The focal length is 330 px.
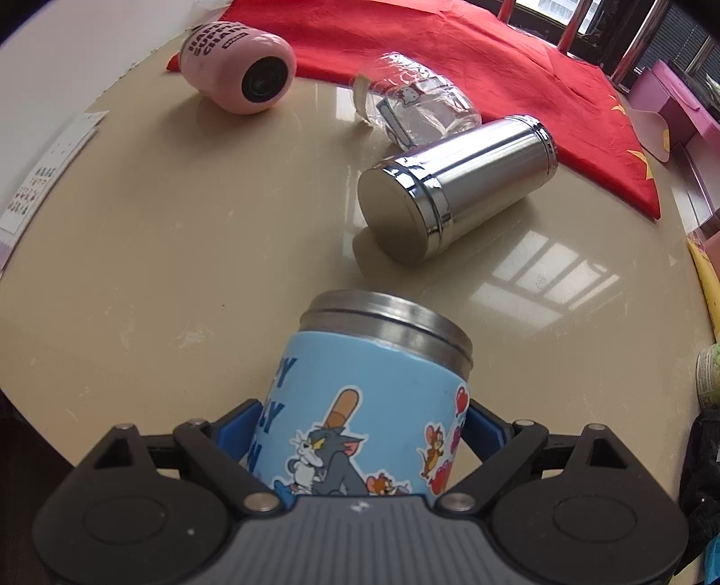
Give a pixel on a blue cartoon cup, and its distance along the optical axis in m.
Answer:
(360, 405), 0.092 m

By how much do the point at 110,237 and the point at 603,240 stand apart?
41.3 cm

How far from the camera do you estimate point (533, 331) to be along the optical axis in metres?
0.200

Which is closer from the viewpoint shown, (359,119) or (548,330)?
(548,330)

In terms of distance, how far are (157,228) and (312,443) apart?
0.206m

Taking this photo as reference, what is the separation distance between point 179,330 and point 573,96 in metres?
0.531

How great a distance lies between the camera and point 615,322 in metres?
0.209

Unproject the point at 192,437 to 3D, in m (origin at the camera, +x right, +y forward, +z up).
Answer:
(-0.045, 0.078, -0.030)

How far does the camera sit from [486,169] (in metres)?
0.172

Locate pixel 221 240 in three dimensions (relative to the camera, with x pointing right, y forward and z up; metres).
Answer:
(-0.093, 0.205, 0.057)

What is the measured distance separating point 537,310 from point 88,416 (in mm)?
310

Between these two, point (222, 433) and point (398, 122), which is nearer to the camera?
point (222, 433)

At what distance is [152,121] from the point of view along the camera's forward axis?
24.5cm

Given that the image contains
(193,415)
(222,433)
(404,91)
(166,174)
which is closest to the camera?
(222,433)

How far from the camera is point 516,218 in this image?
0.229 metres

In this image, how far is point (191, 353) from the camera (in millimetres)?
180

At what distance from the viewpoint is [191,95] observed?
0.259 metres

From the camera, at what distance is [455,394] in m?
0.103
